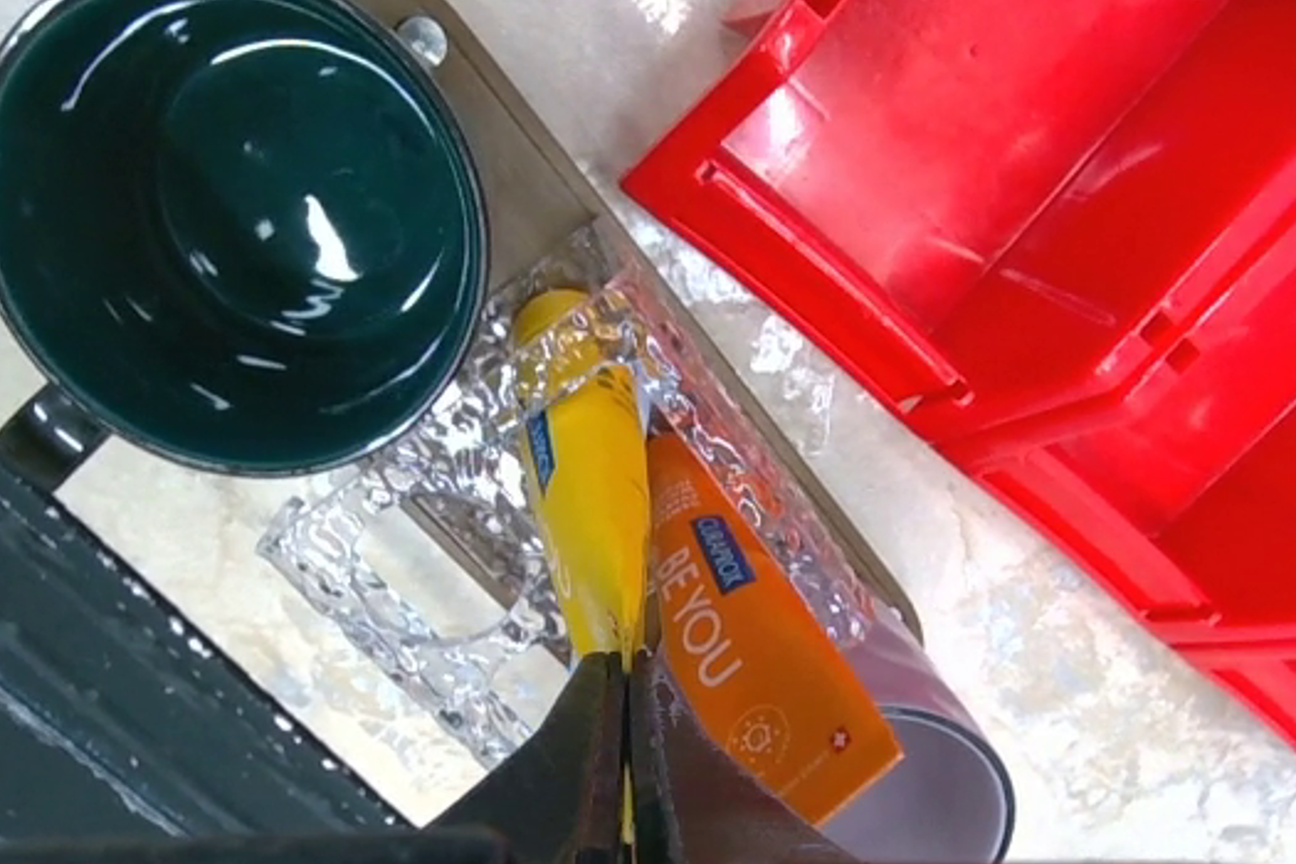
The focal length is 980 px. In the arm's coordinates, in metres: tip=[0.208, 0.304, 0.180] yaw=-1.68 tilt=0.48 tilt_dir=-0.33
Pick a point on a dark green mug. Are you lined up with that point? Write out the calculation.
Dark green mug: at (225, 203)
Going straight down, the gripper lands at: (571, 401)
Error right in the image ≈ -0.086 m
Error up in the image ≈ 0.061 m
Image right, in the arm's axes = (cos(yaw), sin(yaw)) = (cos(-1.68), sin(-1.68)) = (-0.109, -0.994)
Image up, in the arm's axes = (-sin(yaw), cos(yaw)) = (0.994, -0.109)
Move = error right × image right + error up × image up = -0.086 × (-0.109, -0.994) + 0.061 × (0.994, -0.109) = (0.070, 0.079) m
Target = tip + move = (0.208, 0.304) + (0.070, 0.079) = (0.278, 0.383) m
Length of the move = √(0.070² + 0.079²) = 0.106 m
Lined up (within 0.02 m)? 0.106 ≥ 0.02, so no
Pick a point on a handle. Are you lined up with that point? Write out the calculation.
Handle: at (50, 438)
Going straight down, the gripper lands at: (571, 401)
Error right in the image ≈ -0.110 m
Error up in the image ≈ 0.020 m, ignoring height (the point only appears below the landing spot because of the viewpoint)
Image right, in the arm's axes = (cos(yaw), sin(yaw)) = (cos(-1.68), sin(-1.68)) = (-0.109, -0.994)
Image up, in the arm's axes = (-sin(yaw), cos(yaw)) = (0.994, -0.109)
Move = error right × image right + error up × image up = -0.110 × (-0.109, -0.994) + 0.020 × (0.994, -0.109) = (0.032, 0.107) m
Target = tip + move = (0.208, 0.304) + (0.032, 0.107) = (0.240, 0.411) m
Length of the move = √(0.032² + 0.107²) = 0.112 m
Lined up (within 0.02 m)? 0.112 ≥ 0.02, so no
